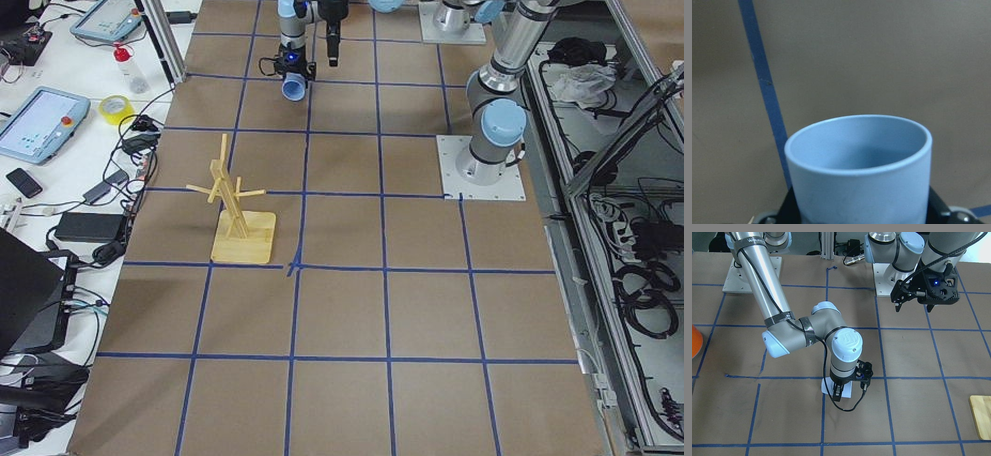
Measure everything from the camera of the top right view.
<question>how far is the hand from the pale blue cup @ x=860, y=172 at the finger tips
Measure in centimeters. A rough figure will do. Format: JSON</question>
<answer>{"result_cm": 7}</answer>
